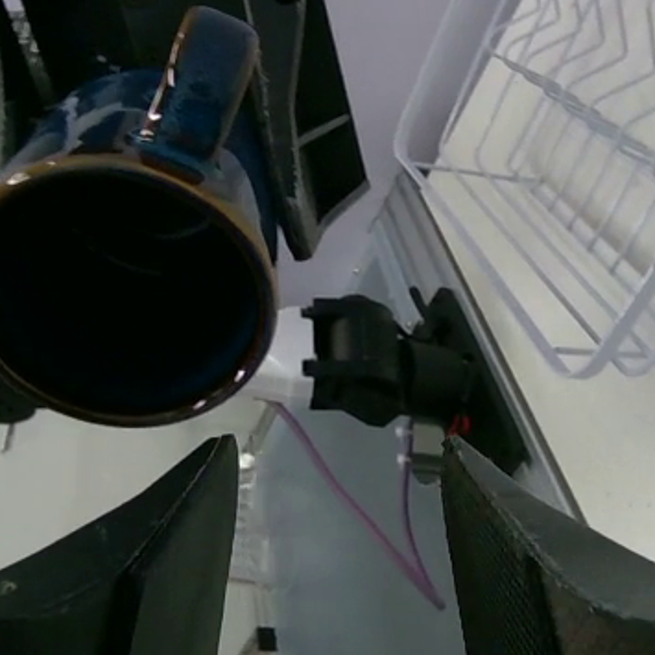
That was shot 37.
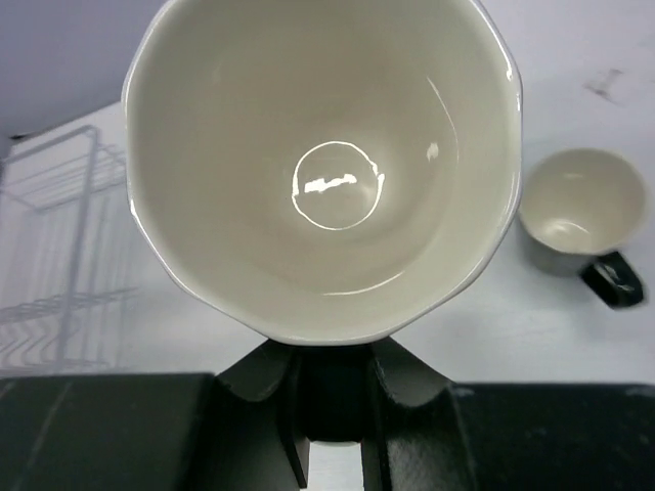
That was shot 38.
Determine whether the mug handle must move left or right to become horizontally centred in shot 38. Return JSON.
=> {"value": "left"}
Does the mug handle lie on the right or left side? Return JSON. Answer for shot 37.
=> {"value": "left"}
